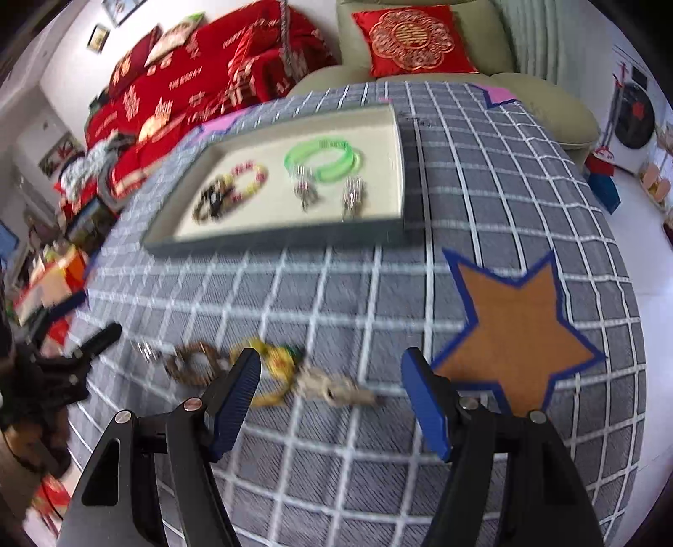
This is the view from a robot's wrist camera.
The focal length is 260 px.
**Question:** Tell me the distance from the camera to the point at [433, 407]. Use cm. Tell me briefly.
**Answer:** About 7.4 cm.

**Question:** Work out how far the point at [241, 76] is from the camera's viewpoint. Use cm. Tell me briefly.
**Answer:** Maybe 65.1 cm.

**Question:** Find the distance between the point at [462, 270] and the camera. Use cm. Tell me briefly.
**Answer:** I'd estimate 16.9 cm.

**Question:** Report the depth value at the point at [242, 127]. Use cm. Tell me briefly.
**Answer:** The camera is 41.0 cm from the point at [242, 127].

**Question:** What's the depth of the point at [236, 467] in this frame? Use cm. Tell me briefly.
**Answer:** The depth is 13.9 cm.

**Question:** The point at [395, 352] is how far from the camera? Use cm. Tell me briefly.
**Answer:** About 15.5 cm.

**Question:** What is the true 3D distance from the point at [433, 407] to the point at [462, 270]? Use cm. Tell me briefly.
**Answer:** 12.4 cm or so.

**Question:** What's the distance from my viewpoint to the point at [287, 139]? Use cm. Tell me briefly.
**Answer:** Maybe 32.0 cm.

